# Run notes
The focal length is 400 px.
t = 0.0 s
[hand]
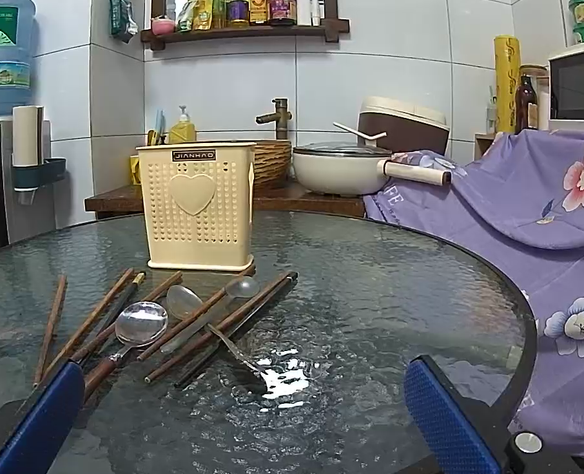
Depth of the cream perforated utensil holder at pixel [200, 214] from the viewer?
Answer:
18.6 inches.
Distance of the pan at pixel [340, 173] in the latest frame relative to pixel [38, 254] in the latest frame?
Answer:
28.8 inches.
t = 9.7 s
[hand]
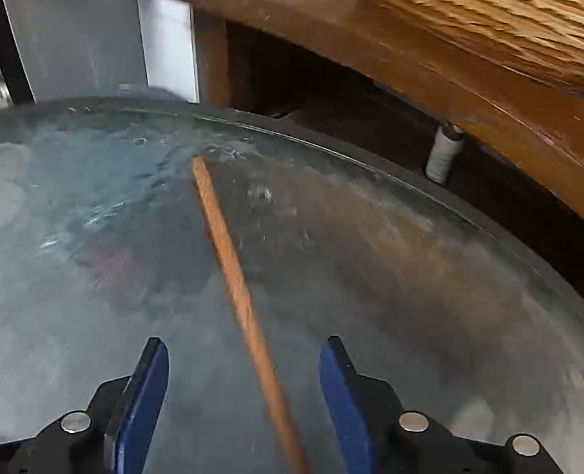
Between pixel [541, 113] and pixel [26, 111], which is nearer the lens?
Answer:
Pixel [26, 111].
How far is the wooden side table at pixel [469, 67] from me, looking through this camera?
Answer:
12.7 inches.
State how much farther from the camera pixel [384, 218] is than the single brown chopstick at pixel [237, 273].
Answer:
1.1 inches.
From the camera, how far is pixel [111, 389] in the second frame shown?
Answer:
3.4 inches.
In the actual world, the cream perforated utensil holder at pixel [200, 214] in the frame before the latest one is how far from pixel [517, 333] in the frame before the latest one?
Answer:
14.9 inches.
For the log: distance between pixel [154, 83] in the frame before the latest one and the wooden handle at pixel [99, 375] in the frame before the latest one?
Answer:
55.3 inches.
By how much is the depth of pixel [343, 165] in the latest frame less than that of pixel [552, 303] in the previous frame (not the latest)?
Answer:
15.4 inches.
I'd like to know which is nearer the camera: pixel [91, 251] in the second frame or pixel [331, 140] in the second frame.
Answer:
Pixel [91, 251] in the second frame.
